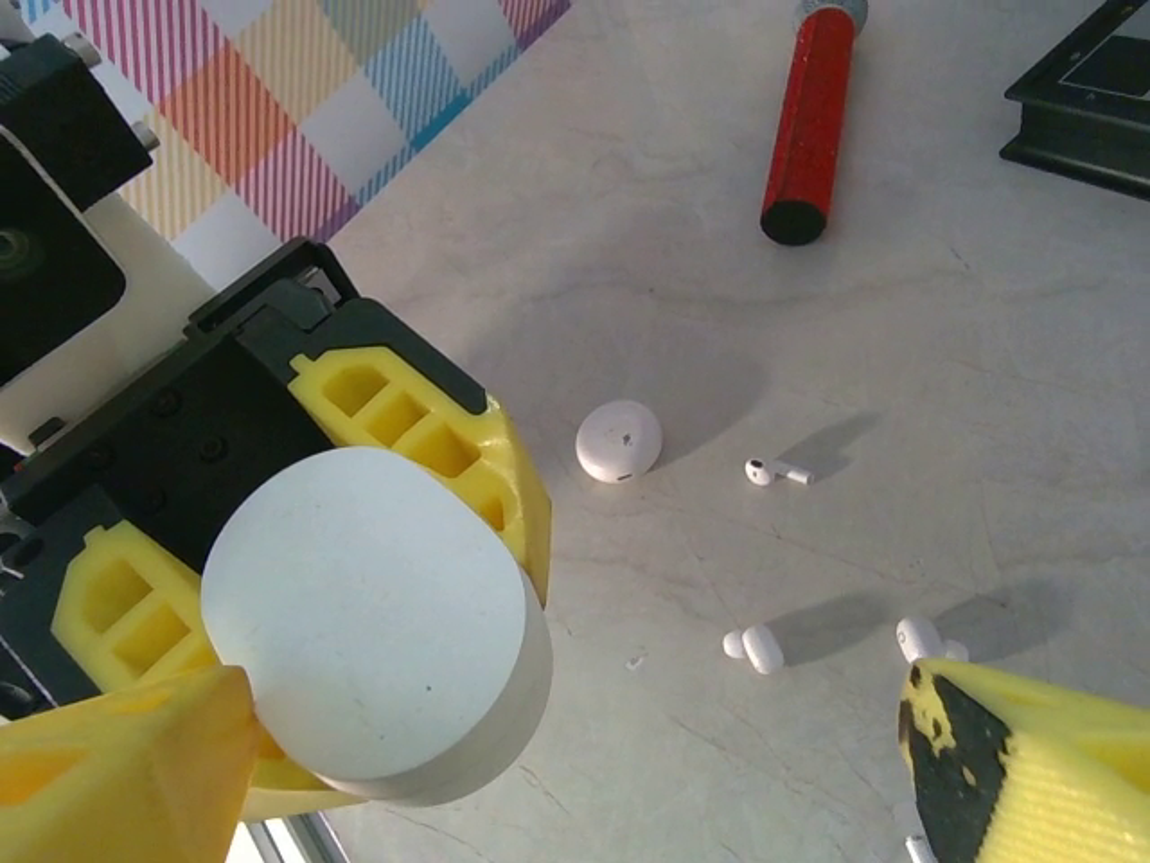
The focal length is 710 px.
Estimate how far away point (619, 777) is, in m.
0.313
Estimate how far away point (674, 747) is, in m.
0.311
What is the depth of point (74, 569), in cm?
11.9
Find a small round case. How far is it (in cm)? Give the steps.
Position in the image: (617, 441)
Endpoints: (575, 441), (662, 441)
Apparent span = 662 - 575 = 87 px
Real span ≈ 4.8 cm
Depth = focal length · real span / apparent span = 710 · 4.8 / 87 = 39.2 cm
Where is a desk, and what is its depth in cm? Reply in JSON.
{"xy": [1007, 360], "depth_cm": 34.5}
